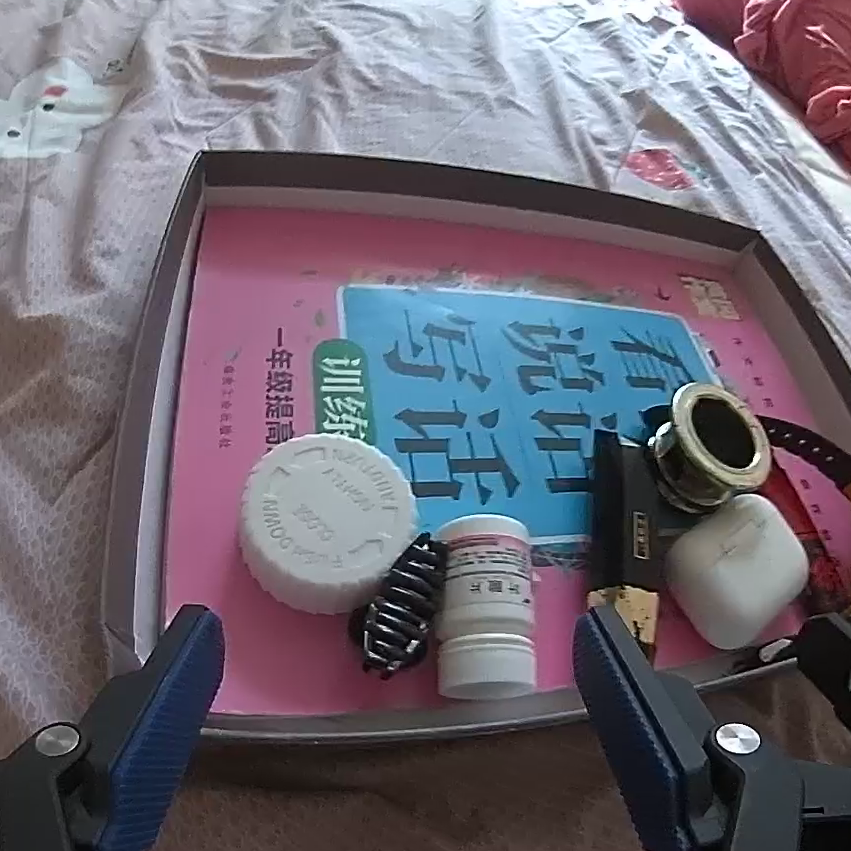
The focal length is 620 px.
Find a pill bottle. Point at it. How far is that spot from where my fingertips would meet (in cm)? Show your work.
Where the fingertips would meet: pixel (402, 614), depth ≈ 13.1 cm
Pill bottle: pixel (485, 608), depth ≈ 15.3 cm
Forward = object depth - fingertip depth = 15.3 - 13.1 = 2.2 cm
Right of the fingertips ≈ 2.1 cm
Down from the fingertips ≈ 0.5 cm
Distance = sqrt(forward^2 + right^2 + down^2) = sqrt(2.2^2 + 2.1^2 + 0.5^2) = 3.1 cm
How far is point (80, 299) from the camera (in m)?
0.209
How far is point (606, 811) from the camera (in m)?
0.158
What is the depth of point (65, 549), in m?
0.164
